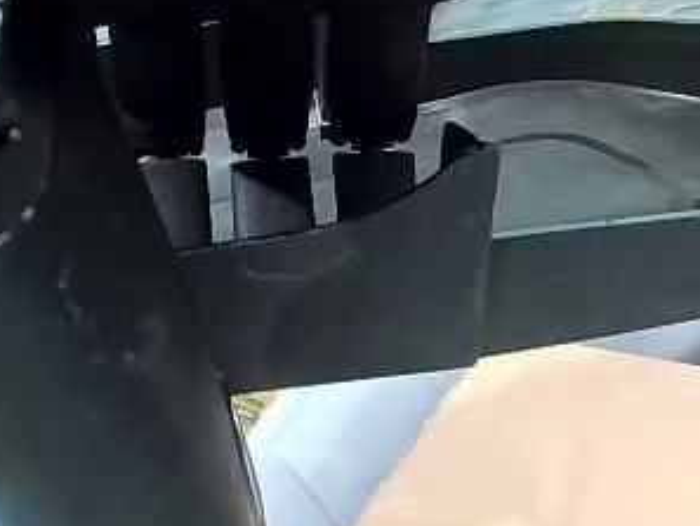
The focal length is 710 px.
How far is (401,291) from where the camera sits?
9.4 centimetres

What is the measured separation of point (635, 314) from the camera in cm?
11.6

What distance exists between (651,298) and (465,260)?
34 millimetres

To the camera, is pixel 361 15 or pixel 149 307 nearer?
pixel 149 307

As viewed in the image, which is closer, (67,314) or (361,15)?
(67,314)

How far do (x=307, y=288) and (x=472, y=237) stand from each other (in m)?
0.02

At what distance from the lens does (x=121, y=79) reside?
0.10 meters

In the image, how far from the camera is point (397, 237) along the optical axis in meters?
0.09

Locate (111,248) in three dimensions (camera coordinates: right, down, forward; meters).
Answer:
(-0.021, -0.001, 0.060)

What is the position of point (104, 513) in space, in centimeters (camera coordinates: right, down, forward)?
(-2.5, 2.6, 6.9)

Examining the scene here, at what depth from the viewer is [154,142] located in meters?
0.10

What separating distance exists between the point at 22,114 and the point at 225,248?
0.04 meters

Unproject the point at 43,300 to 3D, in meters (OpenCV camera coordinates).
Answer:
(-0.025, 0.003, 0.055)

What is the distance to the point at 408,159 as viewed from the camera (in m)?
0.10

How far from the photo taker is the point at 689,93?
201 millimetres

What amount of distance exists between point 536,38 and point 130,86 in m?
0.14

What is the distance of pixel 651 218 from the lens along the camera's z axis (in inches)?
4.17

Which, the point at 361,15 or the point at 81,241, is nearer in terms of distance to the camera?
the point at 81,241

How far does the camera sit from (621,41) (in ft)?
0.66

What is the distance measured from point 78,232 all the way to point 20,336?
1.0cm

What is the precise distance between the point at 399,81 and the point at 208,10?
0.122 ft
